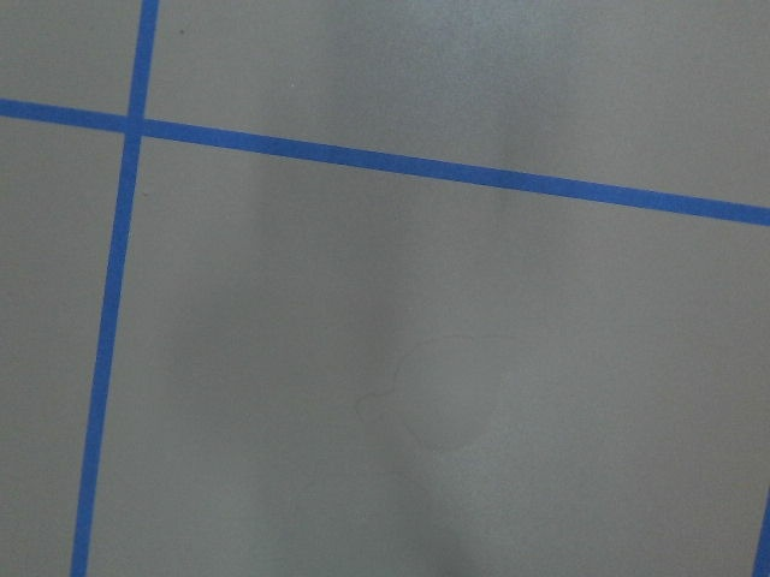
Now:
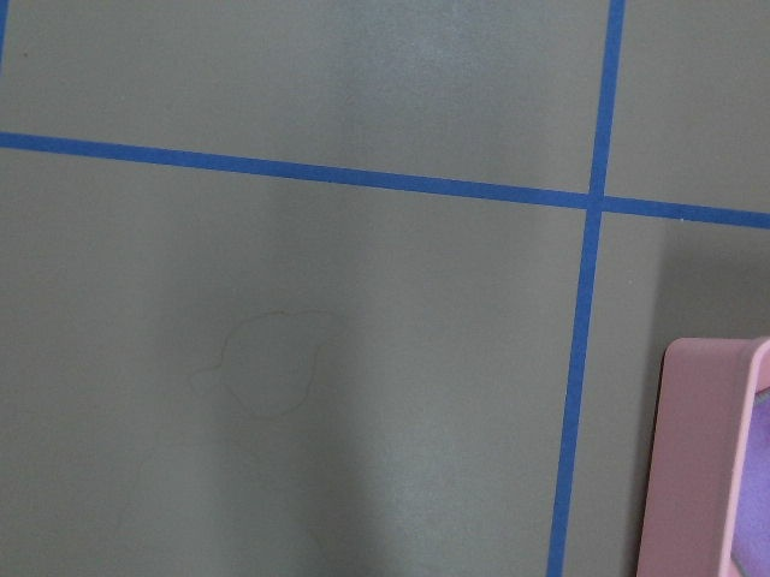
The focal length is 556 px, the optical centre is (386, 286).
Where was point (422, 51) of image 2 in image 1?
[640, 40]
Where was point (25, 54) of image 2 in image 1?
[179, 30]
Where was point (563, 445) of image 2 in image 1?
out of view
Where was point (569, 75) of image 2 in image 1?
out of view
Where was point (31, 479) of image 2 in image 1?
[179, 503]
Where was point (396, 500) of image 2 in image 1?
[578, 547]
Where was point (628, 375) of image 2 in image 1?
out of view
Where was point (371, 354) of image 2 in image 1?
[560, 386]
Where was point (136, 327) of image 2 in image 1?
[298, 345]
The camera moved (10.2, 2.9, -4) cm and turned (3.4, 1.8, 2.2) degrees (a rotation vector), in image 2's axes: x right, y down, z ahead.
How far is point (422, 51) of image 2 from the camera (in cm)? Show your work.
In image 1: (640, 40)
Lens distortion: small
Corrected for the turn = (640, 40) rotated by (-3.4, -1.8, -2.2) degrees = (605, 73)
Parallax in x = 605 - 422 = 183 px
Pixels from centre = 605 - 386 = 219 px
Depth = (focal length · move right - pixels from centre · move ahead) / parallax = (556 · 10.2 - 219 · (-4)) / 183 = (5671.2 - (-876)) / 183 = 6547.2 / 183 = 35.8 cm
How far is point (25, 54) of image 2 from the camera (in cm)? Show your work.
In image 1: (179, 30)
Lens distortion: small
Corrected for the turn = (179, 30) rotated by (-3.4, -1.8, -2.2) degrees = (155, 74)
Parallax in x = 155 - 25 = 130 px
Pixels from centre = 155 - 386 = -231 px
Depth = (focal length · move right - pixels from centre · move ahead) / parallax = (556 · 10.2 - (-231) · (-4)) / 130 = (5671.2 - 924) / 130 = 4747.2 / 130 = 36.5 cm
